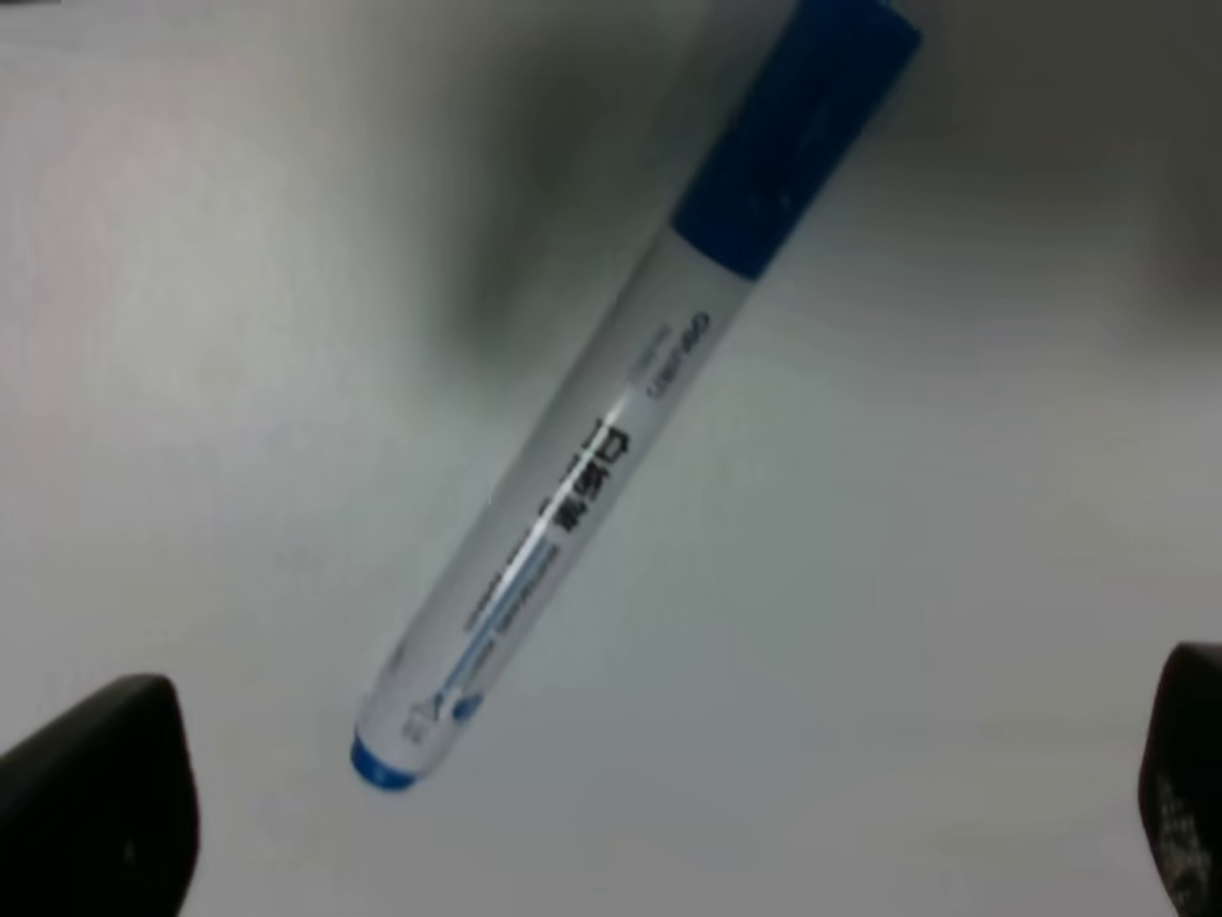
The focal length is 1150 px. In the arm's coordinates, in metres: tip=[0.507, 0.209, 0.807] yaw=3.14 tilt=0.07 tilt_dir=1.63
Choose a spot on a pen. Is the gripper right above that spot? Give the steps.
Pen: at (592, 438)
Going straight down, the gripper lands at: (639, 490)
Offset right in the image: about -0.006 m
Offset up in the image: about 0.010 m
Image right, in the arm's axes = (cos(yaw), sin(yaw)) = (cos(3.14), sin(3.14)) = (-1.000, 0.002)
Image up, in the arm's axes = (-sin(yaw), cos(yaw)) = (-0.002, -1.000)
Move = offset right * image right + offset up * image up = -0.006 * (-1.000, 0.002) + 0.010 * (-0.002, -1.000) = (0.006, -0.010) m
Target = tip + move = (0.507, 0.209) + (0.006, -0.010) = (0.513, 0.199) m
Length of the move = sqrt(0.006^2 + (-0.010)^2) = 0.012 m
Lined up (within 0.02 m)? 0.012 < 0.02, so yes
